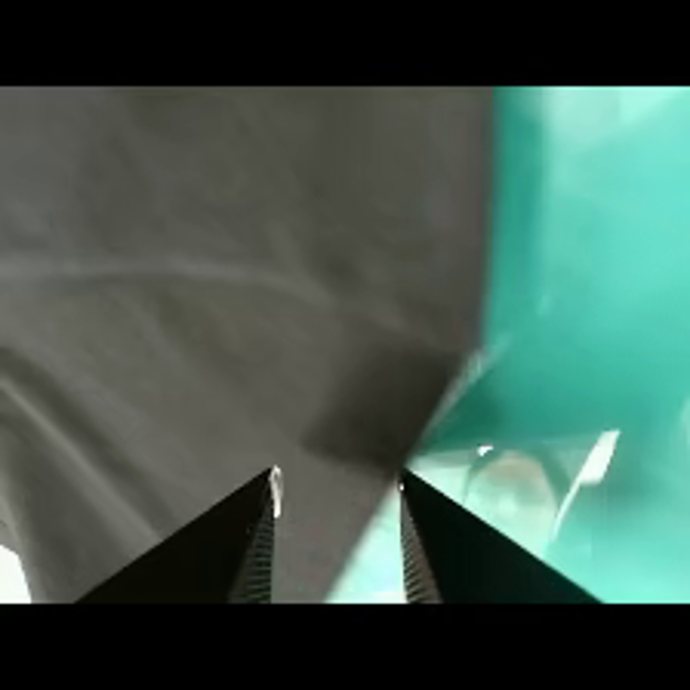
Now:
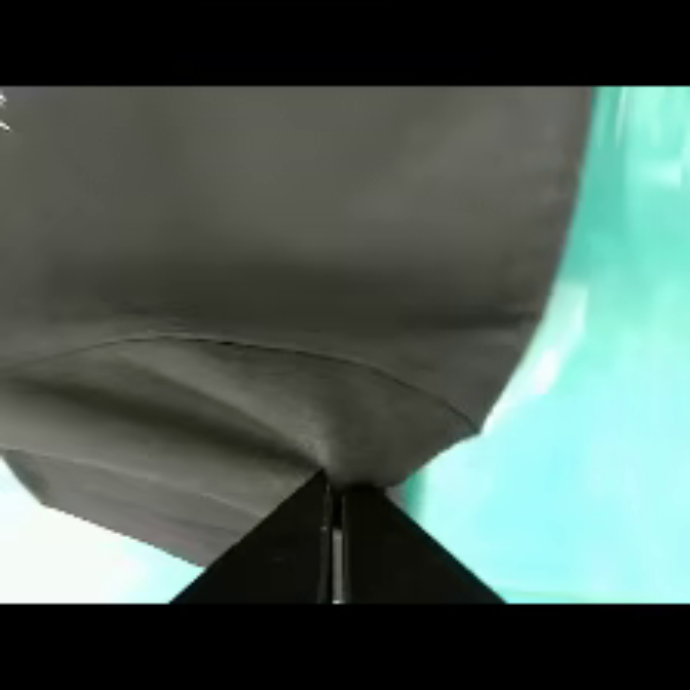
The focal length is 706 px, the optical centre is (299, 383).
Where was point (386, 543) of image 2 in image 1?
on the gripper
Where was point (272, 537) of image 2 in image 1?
on the gripper
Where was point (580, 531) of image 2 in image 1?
out of view
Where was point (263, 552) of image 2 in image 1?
on the gripper
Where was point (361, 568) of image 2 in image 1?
on the gripper
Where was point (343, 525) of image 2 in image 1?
on the gripper
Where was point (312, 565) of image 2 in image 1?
on the gripper
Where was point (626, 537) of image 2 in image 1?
out of view
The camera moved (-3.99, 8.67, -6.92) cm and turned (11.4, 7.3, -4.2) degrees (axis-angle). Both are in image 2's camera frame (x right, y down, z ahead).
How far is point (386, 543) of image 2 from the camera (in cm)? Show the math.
Same point in image 1: it moves with the camera, so can't triangulate
Estimated depth ≈ 12.4 cm
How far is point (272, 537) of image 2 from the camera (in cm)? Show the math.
Same point in image 1: it moves with the camera, so can't triangulate
Estimated depth ≈ 12.5 cm
